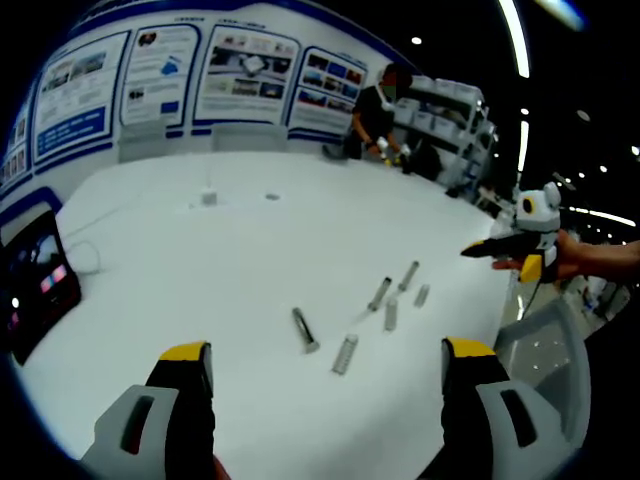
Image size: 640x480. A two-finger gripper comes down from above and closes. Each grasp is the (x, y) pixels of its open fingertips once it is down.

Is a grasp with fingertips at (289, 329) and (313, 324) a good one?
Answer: Yes

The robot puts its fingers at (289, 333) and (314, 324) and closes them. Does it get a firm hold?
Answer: Yes

